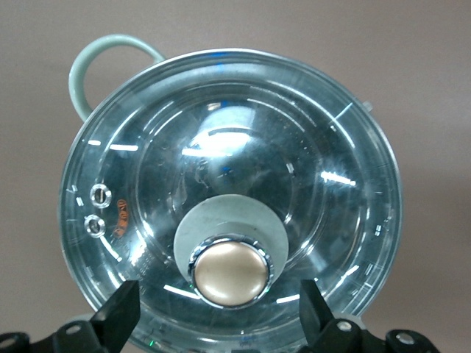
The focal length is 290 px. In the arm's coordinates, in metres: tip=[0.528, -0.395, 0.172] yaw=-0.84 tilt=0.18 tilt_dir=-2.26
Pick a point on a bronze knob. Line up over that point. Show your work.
Bronze knob: pixel (228, 270)
Spot straight below the gripper: (219, 287)
Offset right in the picture ≈ 0.005 m
Offset up in the picture ≈ 0.017 m
Picture right, in the arm's axes = (cos(yaw), sin(yaw)) = (cos(-0.84), sin(-0.84)) = (0.667, -0.745)
Picture up, in the arm's axes = (-sin(yaw), cos(yaw)) = (0.745, 0.667)
Move = offset right × picture right + offset up × picture up = 0.005 × (0.667, -0.745) + 0.017 × (0.745, 0.667) = (0.016, 0.008) m
New position = tip + move = (0.528, -0.395) + (0.016, 0.008) = (0.544, -0.387) m
Length of the move = √(0.016² + 0.008²) = 0.018 m
Lined up to begin with (within 0.02 m)? 0.018 < 0.02, so yes
